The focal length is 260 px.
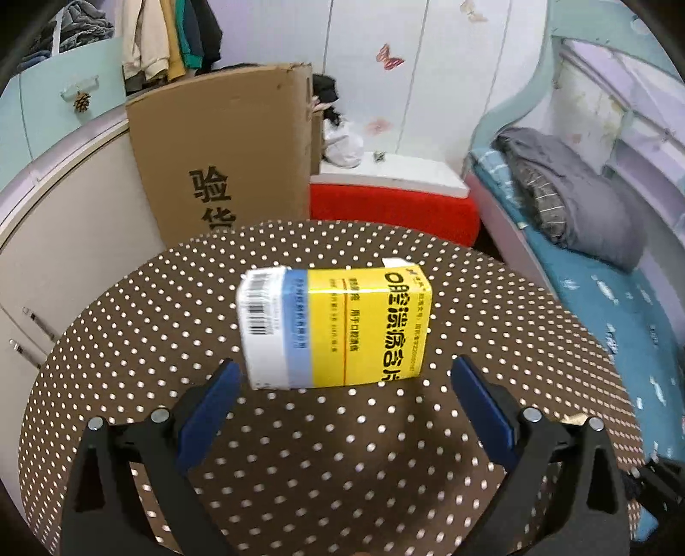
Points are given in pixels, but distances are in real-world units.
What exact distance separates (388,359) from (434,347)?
42mm

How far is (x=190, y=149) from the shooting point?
471mm

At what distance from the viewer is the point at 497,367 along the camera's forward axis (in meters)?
0.149

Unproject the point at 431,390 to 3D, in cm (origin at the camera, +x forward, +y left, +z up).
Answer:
(13.8, -5.0, -6.0)

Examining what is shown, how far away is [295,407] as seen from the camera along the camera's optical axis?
0.416 ft

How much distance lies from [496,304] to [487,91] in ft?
4.281

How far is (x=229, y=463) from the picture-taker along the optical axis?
3.97 inches

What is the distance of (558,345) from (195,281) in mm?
295

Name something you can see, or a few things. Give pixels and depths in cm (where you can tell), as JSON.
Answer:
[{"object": "round brown polka-dot table", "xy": [343, 471], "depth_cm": 10.6}, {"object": "grey blanket", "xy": [574, 205]}, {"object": "large cardboard box", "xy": [223, 158], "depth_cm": 50.6}]

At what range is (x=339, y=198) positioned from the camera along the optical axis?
987 mm

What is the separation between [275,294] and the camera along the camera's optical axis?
0.115 meters

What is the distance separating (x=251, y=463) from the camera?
0.103 meters

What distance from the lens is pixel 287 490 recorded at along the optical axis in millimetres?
96

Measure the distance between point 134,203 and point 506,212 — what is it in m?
1.292

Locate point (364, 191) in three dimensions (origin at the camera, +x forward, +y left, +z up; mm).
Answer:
(976, -77, 365)

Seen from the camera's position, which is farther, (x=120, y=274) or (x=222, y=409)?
(x=120, y=274)

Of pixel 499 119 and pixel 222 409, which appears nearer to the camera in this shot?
pixel 222 409
